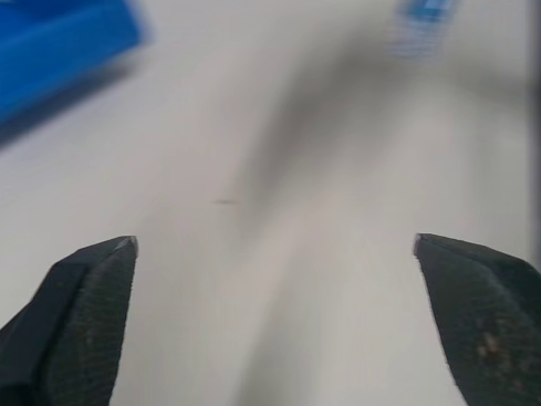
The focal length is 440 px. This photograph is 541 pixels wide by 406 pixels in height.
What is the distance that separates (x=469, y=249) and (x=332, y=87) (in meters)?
0.23

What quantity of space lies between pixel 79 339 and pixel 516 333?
0.07 metres

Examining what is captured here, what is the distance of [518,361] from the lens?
0.223 ft

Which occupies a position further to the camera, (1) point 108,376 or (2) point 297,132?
(2) point 297,132

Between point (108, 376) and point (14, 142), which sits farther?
point (14, 142)

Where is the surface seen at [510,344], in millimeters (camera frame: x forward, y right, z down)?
(70, 38, 22)

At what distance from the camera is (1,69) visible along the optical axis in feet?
0.59

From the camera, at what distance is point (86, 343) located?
0.07m

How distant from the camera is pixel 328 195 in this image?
239 millimetres

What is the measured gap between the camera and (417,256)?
0.348ft

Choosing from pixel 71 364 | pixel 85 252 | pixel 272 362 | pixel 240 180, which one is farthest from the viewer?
pixel 240 180

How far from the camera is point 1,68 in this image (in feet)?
0.59

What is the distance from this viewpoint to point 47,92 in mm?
199

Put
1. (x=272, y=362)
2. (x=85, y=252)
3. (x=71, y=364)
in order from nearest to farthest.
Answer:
(x=71, y=364), (x=85, y=252), (x=272, y=362)

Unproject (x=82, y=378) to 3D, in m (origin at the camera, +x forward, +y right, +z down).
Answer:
(0.066, -0.029, 0.028)

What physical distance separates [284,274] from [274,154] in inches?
3.02

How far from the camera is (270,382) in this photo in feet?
0.55

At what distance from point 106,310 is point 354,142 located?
21.8 cm

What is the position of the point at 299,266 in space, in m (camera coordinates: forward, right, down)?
(0.205, 0.013, 0.029)

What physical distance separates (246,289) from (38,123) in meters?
0.14

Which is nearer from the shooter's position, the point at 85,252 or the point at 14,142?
the point at 85,252

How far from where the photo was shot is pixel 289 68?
0.30 meters

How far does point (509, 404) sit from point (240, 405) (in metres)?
0.11
